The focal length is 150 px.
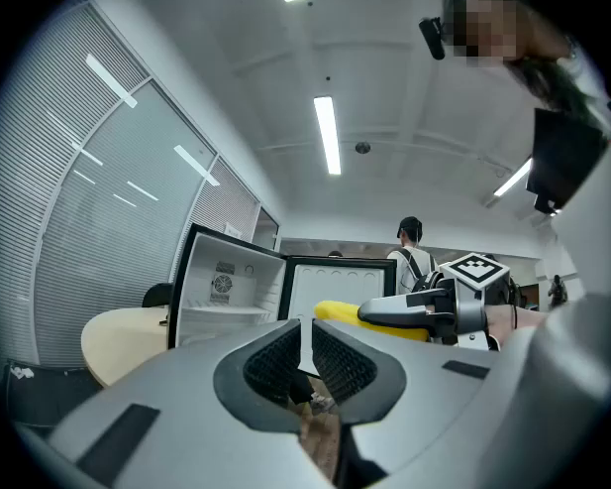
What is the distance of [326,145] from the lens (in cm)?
172.5

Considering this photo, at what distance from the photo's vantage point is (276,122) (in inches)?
80.95

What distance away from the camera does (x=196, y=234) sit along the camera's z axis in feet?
1.249

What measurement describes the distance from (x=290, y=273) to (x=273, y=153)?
2790mm

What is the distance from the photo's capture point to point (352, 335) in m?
0.076

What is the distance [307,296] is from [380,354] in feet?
1.657

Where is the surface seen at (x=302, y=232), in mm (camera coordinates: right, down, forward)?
(-64, -258, 3226)

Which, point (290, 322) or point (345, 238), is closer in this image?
point (290, 322)

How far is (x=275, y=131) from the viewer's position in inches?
87.07

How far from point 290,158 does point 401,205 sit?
242.0cm

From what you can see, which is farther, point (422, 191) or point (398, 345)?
point (422, 191)

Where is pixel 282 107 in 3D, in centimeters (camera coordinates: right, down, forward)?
(-34.3, -210.9, 180.6)

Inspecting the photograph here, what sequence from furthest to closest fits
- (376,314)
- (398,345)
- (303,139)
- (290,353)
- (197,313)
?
1. (303,139)
2. (197,313)
3. (376,314)
4. (290,353)
5. (398,345)

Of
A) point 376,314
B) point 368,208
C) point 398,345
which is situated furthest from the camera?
point 368,208

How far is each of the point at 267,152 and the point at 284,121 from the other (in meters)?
0.662

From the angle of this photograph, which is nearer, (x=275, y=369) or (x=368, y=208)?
(x=275, y=369)

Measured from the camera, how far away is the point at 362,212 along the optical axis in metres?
2.941

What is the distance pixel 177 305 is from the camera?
0.336 m

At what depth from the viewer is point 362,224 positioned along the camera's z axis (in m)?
2.881

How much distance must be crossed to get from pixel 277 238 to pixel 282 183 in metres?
1.209

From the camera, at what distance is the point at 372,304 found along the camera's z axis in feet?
0.554

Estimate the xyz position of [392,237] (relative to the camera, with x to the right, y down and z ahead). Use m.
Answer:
(1.662, -0.130, 2.626)

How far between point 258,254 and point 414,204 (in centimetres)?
326.1
